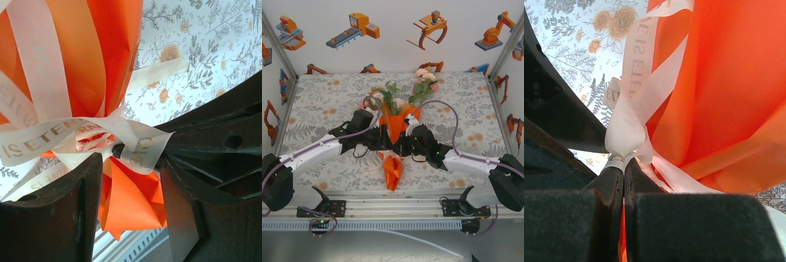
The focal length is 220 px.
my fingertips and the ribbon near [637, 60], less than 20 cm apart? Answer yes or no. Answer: Yes
